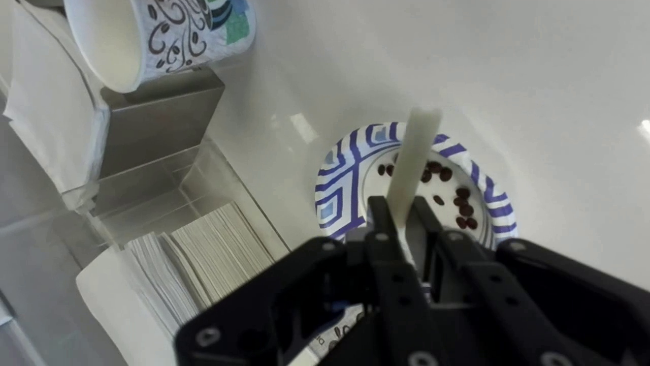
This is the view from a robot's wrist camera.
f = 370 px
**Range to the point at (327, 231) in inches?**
Somewhere near 12.1 inches.

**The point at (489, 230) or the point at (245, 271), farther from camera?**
The point at (245, 271) is the farther one.

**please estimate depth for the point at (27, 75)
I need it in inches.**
Looks like 13.3 inches.

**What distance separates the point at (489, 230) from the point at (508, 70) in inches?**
About 3.9 inches.

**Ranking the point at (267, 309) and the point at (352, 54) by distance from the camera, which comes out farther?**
The point at (352, 54) is farther.

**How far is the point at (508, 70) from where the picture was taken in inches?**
I'd estimate 8.7 inches.

